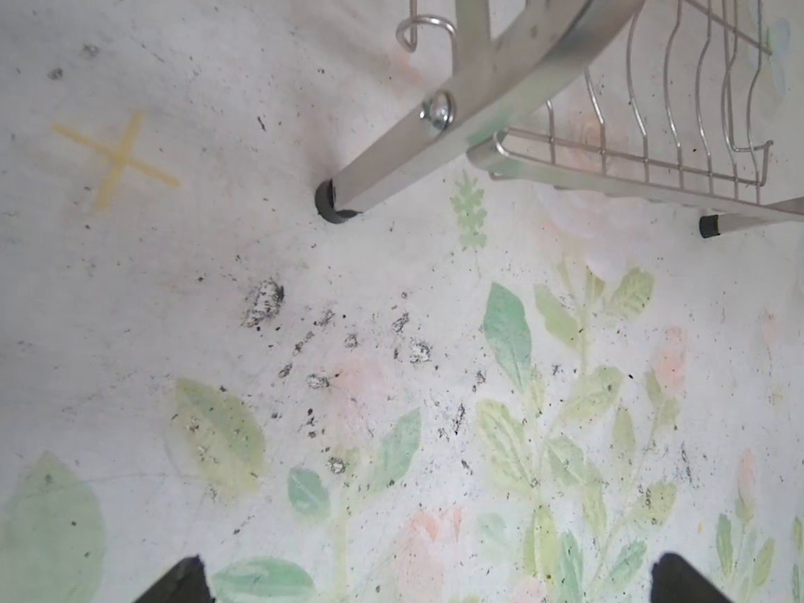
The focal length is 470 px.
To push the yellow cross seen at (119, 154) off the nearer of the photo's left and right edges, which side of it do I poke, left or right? right
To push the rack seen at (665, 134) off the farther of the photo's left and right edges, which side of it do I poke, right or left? right
